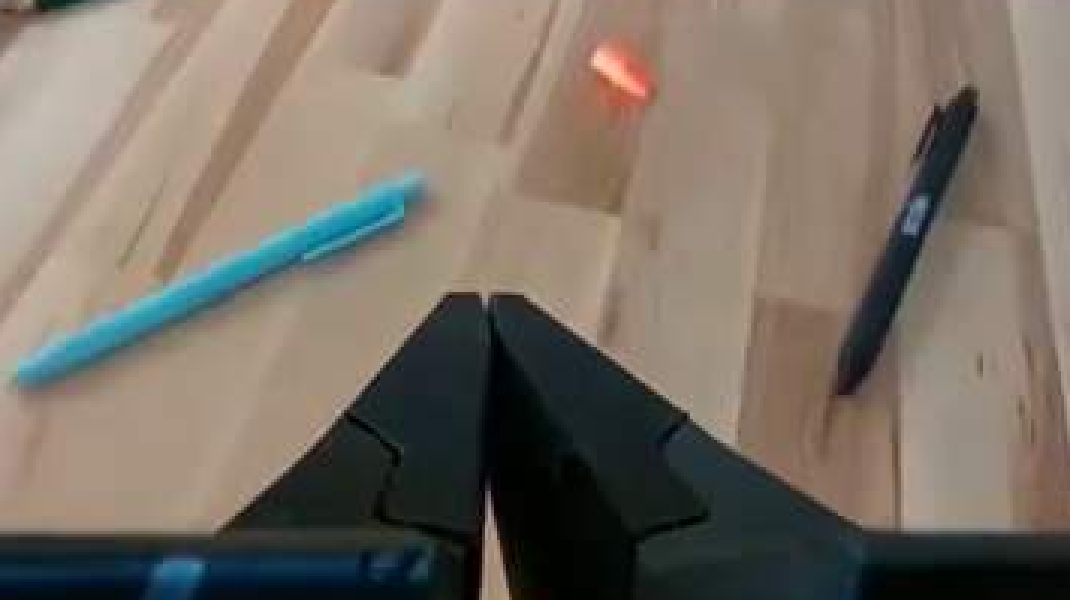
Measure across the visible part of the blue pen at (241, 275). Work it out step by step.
Actual size ≈ 14.3 cm
Edges: (17, 382), (422, 189)
Size in the image = √((422 − 17)² + (382 − 189)²) = 449 px
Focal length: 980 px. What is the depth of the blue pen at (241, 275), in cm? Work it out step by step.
Depth = focal length × actual size ÷ size in the image = 980 × 14.3 ÷ 449 = 31.2 cm
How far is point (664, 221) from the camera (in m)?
0.329
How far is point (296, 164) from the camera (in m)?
0.350
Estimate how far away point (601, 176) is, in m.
0.343
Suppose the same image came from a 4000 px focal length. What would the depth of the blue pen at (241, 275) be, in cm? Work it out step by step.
Depth = focal length × actual size ÷ size in the image = 4000 × 14.3 ÷ 449 = 127.4 cm
